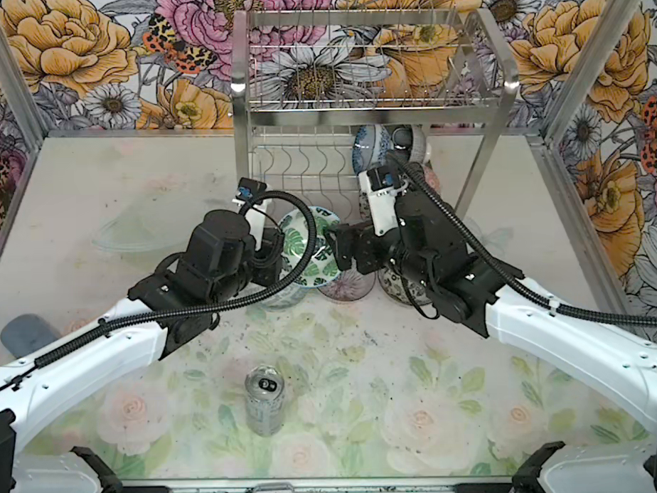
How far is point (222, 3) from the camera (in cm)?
102.2
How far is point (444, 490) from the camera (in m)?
0.794
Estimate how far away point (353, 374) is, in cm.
88.7
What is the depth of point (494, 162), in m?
0.854
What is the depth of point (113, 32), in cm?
105.9
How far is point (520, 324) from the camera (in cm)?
55.3
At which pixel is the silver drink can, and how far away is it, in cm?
(264, 384), 72.8 cm
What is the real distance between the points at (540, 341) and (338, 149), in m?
0.666
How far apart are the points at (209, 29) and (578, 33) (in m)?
0.741
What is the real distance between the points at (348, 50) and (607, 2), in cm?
49.6
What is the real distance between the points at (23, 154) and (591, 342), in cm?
113.3
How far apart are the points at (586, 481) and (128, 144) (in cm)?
100.7
